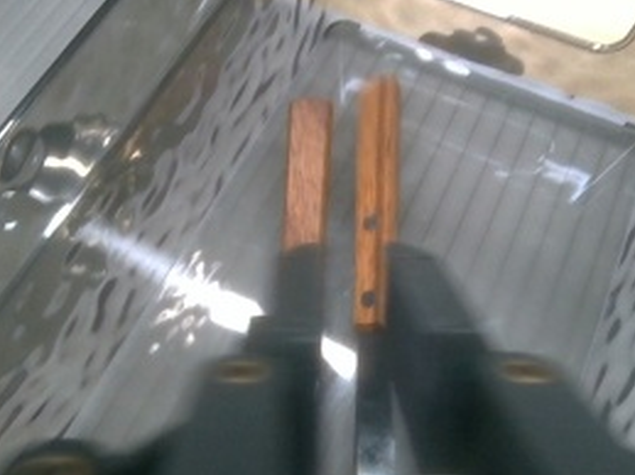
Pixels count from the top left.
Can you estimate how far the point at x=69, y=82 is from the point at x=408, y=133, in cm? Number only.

13.2

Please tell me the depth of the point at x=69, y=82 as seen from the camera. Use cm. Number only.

15.2

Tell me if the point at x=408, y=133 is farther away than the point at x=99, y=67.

Yep.

